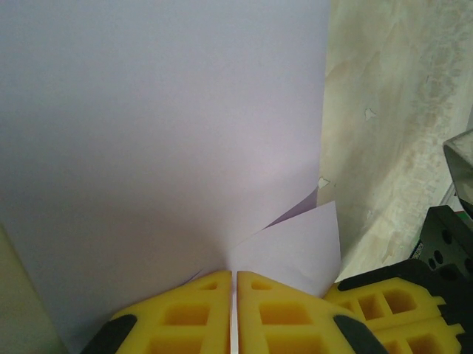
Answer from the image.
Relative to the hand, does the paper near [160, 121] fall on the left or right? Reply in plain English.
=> Left, judging by the image.
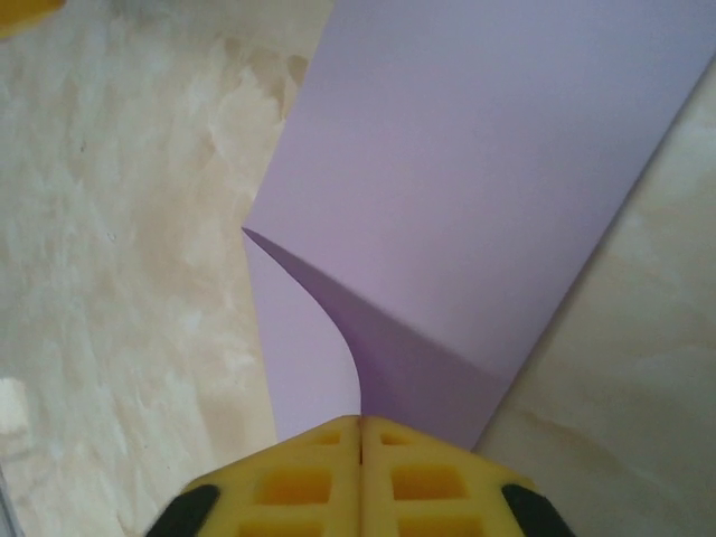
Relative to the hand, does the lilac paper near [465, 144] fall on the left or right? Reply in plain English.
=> Right, judging by the image.
